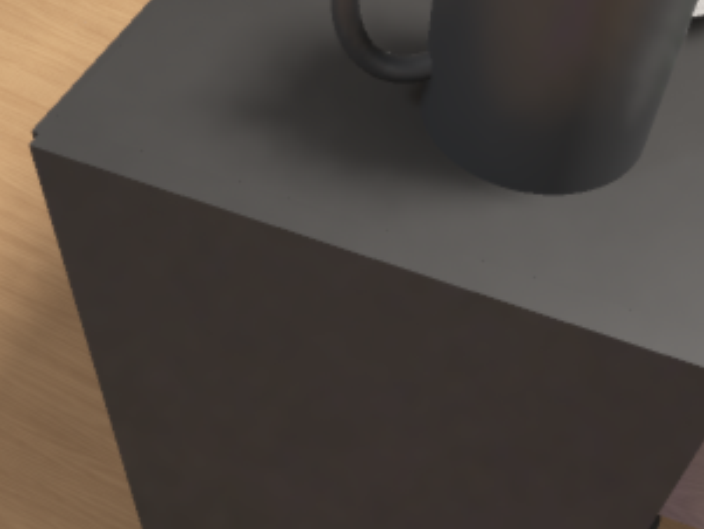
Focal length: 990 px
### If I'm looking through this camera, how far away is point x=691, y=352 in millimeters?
approx. 319 millimetres

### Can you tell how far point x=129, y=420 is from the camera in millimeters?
approx. 498 millimetres

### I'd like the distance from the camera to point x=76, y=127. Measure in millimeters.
approx. 376 millimetres

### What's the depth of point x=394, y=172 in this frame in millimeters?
approx. 369 millimetres

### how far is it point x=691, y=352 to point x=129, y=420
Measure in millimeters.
approx. 290 millimetres

